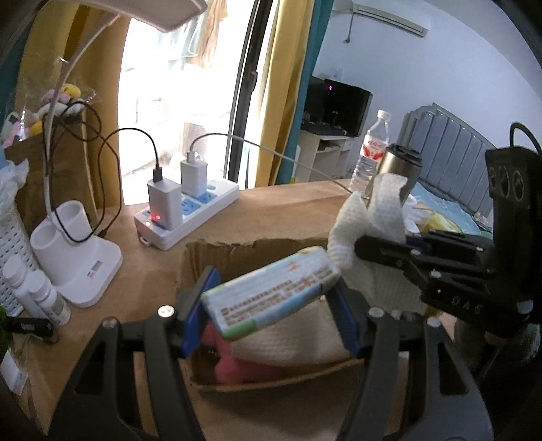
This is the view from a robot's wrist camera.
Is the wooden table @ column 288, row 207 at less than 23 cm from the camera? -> No
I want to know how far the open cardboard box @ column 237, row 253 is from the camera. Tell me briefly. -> Maybe 19.4 cm.
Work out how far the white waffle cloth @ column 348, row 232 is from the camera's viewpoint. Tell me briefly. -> Depth: 14.7 cm.
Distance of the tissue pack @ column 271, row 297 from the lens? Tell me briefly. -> Close to 8.6 cm.
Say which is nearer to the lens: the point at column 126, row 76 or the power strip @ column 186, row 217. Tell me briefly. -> Looks like the power strip @ column 186, row 217.
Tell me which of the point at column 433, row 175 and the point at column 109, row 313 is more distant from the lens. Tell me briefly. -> I'd go with the point at column 433, row 175.
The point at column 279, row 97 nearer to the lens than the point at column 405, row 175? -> No
